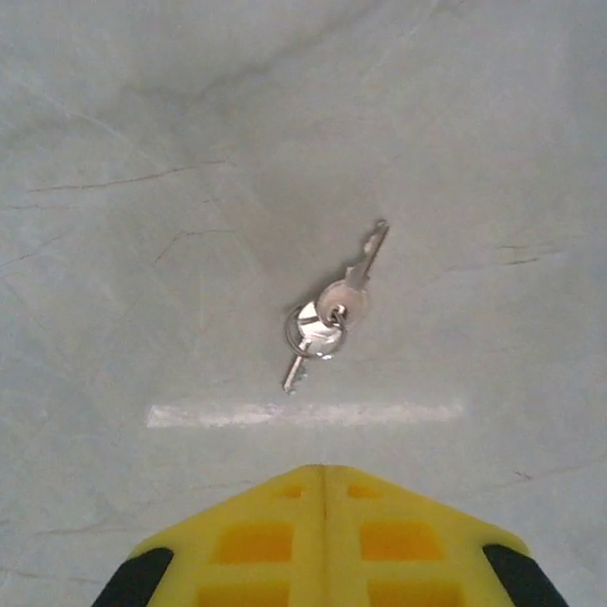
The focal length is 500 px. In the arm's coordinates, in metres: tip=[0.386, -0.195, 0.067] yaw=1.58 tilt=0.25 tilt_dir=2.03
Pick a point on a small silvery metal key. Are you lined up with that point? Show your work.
Small silvery metal key: at (330, 310)
Where the gripper would land: (285, 376)
Gap right in the image ≈ 0.012 m
Gap up in the image ≈ 0.019 m
Image right, in the arm's axes = (cos(yaw), sin(yaw)) = (cos(1.58), sin(1.58)) = (-0.009, 1.000)
Image up, in the arm's axes = (-sin(yaw), cos(yaw)) = (-1.000, -0.009)
Move = gap right × image right + gap up × image up = 0.012 × (-0.009, 1.000) + 0.019 × (-1.000, -0.009) = (-0.019, 0.012) m
Target = tip + move = (0.386, -0.195) + (-0.019, 0.012) = (0.367, -0.183) m
Length of the move = √((-0.019)² + 0.012²) = 0.022 m
Lined up (within 0.02 m)? 0.022 ≥ 0.02, so no
